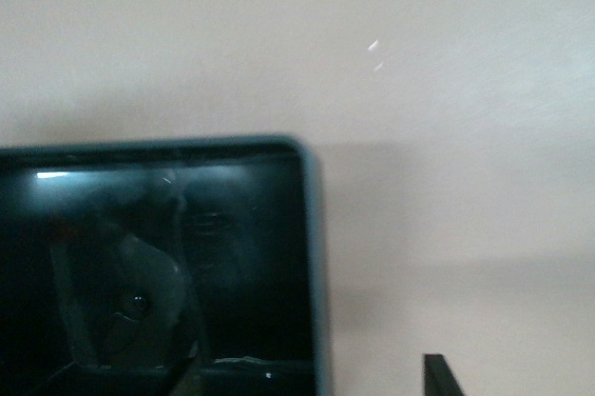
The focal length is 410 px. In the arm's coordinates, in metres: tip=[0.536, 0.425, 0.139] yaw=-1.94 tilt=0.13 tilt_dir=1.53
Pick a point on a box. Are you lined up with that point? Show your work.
Box: at (146, 250)
Spot straight below the gripper: (347, 267)
Error right in the picture ≈ -0.143 m
Error up in the picture ≈ 0.018 m
Picture right, in the arm's axes = (cos(yaw), sin(yaw)) = (cos(-1.94), sin(-1.94)) = (-0.361, -0.933)
Picture up, in the arm's axes = (-sin(yaw), cos(yaw)) = (0.933, -0.361)
Move = error right × picture right + error up × picture up = -0.143 × (-0.361, -0.933) + 0.018 × (0.933, -0.361) = (0.068, 0.127) m
Target = tip + move = (0.536, 0.425) + (0.068, 0.127) = (0.604, 0.552) m
Distance to move = √(0.068² + 0.127²) = 0.144 m
Lined up (within 0.02 m)? 0.144 ≥ 0.02, so no
